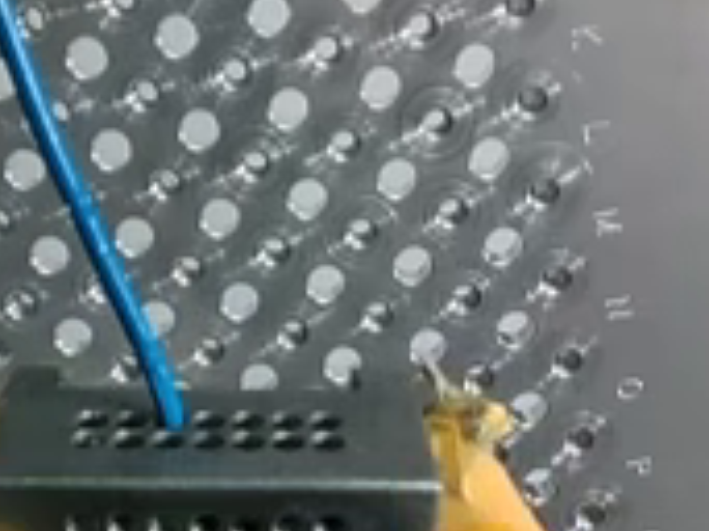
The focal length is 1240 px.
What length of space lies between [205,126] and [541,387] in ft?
0.352

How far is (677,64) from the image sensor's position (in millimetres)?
304

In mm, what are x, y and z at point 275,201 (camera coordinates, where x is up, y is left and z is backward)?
(16, 19, -307)

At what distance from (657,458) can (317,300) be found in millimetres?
97

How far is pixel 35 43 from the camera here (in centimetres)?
29.0

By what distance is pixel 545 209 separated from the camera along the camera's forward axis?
311 mm

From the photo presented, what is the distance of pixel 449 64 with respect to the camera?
0.987 feet

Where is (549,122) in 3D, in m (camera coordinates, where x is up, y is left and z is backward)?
(0.033, -0.045, -0.306)

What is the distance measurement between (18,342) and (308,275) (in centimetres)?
7.4

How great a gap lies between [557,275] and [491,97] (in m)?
0.047

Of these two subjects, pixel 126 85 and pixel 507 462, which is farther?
pixel 507 462

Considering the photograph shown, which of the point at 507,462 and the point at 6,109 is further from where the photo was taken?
the point at 507,462

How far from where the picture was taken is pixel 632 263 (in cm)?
31.6

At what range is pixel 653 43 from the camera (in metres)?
0.303

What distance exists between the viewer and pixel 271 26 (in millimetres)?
295

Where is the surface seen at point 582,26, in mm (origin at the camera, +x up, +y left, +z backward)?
(54, -51, -301)

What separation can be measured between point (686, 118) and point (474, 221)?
5.3 centimetres

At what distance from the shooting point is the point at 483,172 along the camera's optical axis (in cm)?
30.8

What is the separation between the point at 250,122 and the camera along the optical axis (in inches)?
11.87

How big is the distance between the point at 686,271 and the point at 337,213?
86 millimetres
